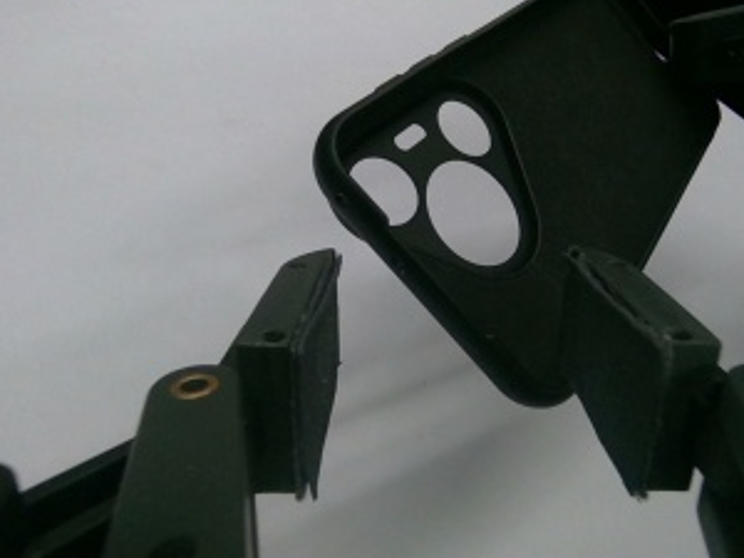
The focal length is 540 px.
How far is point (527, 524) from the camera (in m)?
0.179
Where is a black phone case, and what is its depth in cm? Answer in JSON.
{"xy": [598, 125], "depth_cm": 17.1}
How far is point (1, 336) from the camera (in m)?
0.177
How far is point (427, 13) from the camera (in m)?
0.423
